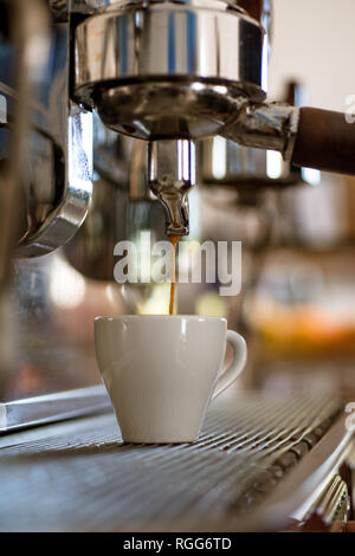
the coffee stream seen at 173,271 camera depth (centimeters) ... 58
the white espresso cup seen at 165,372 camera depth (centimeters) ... 55
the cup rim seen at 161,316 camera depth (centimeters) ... 56
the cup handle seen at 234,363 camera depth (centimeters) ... 64
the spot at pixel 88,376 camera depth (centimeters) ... 72
